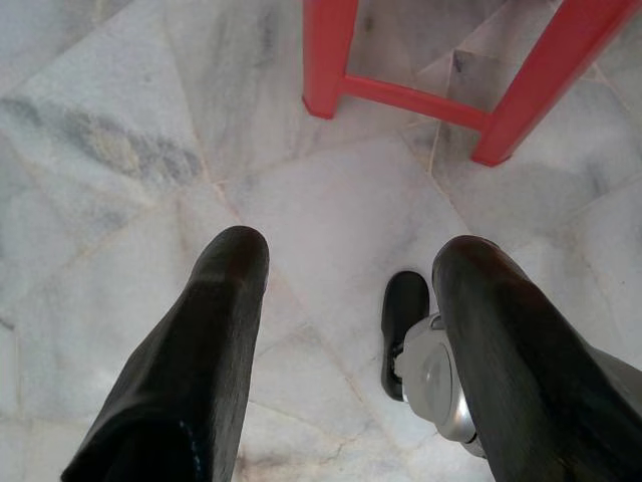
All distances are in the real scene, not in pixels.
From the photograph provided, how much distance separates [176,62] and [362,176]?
37.7 cm

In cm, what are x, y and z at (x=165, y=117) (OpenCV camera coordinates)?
(-26.5, -20.8, 69.1)

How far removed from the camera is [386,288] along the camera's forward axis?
0.65m

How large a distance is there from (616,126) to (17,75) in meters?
1.02

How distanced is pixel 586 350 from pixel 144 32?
2.694 feet

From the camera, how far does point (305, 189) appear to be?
66.5 centimetres

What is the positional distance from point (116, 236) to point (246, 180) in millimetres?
240

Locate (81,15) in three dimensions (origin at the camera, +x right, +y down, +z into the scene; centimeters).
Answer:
(-42.1, -39.7, 71.5)

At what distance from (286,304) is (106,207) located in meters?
0.35

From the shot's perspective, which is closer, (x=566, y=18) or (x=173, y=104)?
(x=566, y=18)

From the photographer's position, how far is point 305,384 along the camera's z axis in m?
0.65

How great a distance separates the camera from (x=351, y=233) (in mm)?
656

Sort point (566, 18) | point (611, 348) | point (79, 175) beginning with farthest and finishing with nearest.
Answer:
point (79, 175) > point (611, 348) > point (566, 18)

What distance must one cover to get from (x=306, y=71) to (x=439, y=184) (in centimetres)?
27.2

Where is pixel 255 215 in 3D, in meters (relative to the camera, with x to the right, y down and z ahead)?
(-0.107, -0.041, 0.669)

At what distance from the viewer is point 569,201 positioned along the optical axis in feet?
2.11

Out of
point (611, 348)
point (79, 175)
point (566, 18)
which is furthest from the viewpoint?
point (79, 175)

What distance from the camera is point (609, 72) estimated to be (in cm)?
64.5

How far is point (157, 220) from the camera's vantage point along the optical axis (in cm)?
68.1

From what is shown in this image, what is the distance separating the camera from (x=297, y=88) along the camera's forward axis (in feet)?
2.21

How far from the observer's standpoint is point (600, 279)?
637 mm

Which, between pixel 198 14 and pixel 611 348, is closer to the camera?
pixel 611 348

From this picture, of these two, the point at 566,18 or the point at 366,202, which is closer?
the point at 566,18
